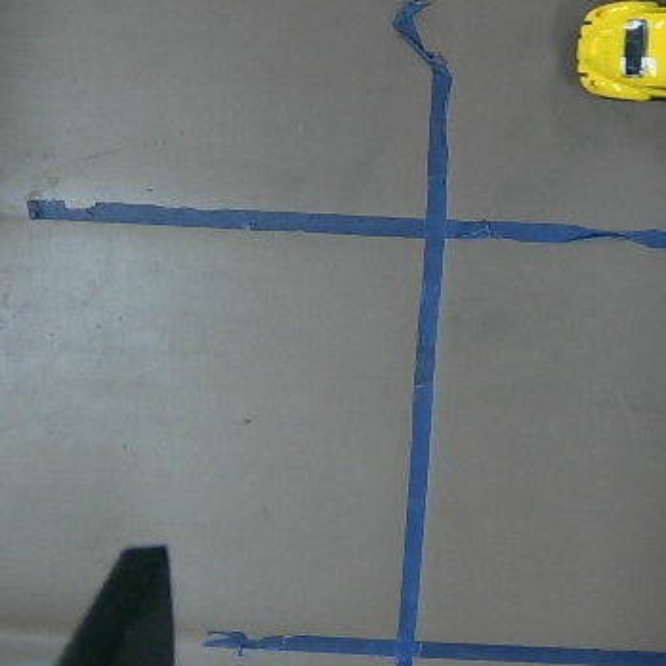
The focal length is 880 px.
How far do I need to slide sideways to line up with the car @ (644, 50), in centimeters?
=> right by 11.7
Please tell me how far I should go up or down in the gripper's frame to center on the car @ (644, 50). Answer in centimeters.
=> up by 12.5
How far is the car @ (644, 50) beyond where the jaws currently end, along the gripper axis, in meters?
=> 0.270
